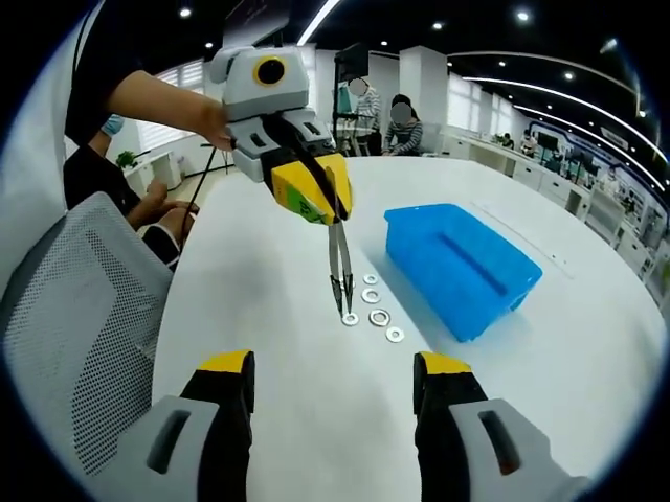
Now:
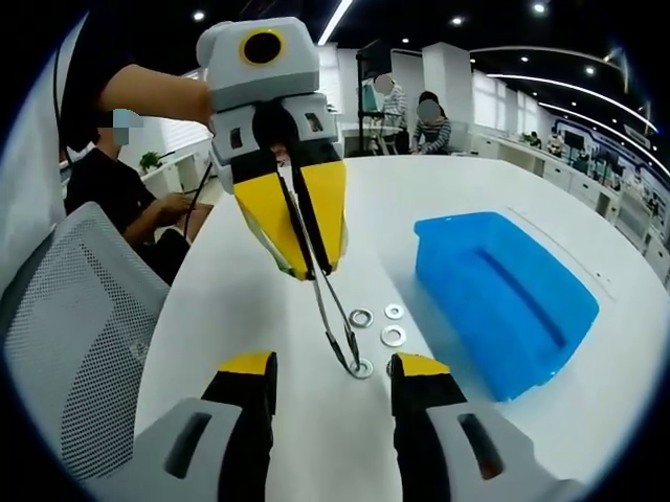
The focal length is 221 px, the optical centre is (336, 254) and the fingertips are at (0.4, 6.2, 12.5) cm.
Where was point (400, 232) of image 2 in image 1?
[372, 219]
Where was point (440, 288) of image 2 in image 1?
[407, 261]
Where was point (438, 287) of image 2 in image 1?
[405, 260]
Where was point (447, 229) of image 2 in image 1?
[413, 217]
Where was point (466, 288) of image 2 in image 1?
[428, 260]
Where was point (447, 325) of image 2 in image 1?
[414, 288]
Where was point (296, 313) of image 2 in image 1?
[294, 281]
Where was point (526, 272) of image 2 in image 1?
[477, 249]
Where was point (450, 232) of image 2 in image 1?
[415, 219]
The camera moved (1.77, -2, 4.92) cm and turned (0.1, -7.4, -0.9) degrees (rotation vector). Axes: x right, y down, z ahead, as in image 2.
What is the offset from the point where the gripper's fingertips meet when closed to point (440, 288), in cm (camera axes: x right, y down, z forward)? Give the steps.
In image 1: (407, 261)
Lens distortion: too large to triangulate
Depth by eye ≈ 16.5 cm
Right of the camera ≈ 8.4 cm
Down from the camera ≈ 2.7 cm
From the fingertips = (right, down, depth) − fingertips = (8.4, 2.7, 16.5) − (0.4, 6.2, 12.5) = (8.0, -3.5, 4.0) cm
Between the fingers? no
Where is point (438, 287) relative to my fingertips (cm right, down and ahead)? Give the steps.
In image 1: (405, 260)
Lens distortion: too large to triangulate
Depth by eye ≈ 16.8 cm
Right of the camera ≈ 8.4 cm
Down from the camera ≈ 2.7 cm
From the fingertips = (right, down, depth) − fingertips = (8.4, 2.7, 16.8) − (0.4, 6.2, 12.5) = (8.0, -3.5, 4.3) cm
Between the fingers? no
